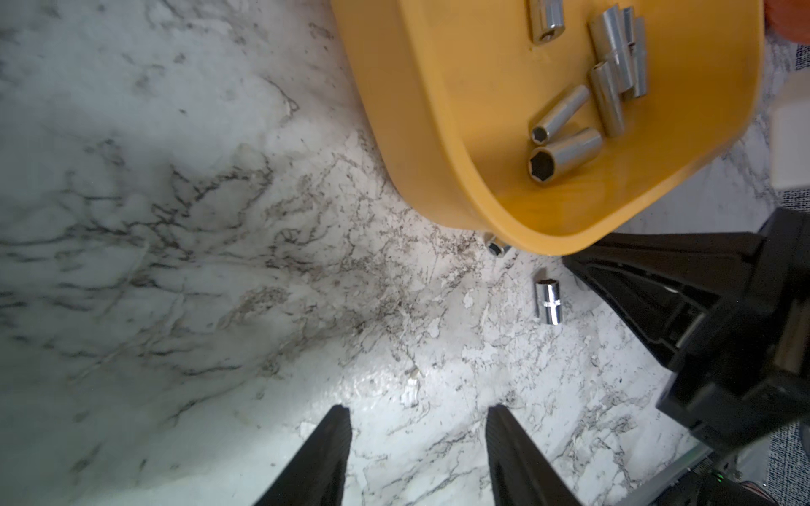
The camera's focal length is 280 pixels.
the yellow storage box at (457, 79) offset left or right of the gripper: Right by 0.022 m.
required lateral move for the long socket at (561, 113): Right.
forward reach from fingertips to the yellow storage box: 0.097 m.
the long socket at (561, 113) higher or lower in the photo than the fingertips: Higher.
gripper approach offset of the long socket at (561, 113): 0.116 m.
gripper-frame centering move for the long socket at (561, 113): Right by 0.085 m, up by 0.084 m.
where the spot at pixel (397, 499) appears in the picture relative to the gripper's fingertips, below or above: Below.
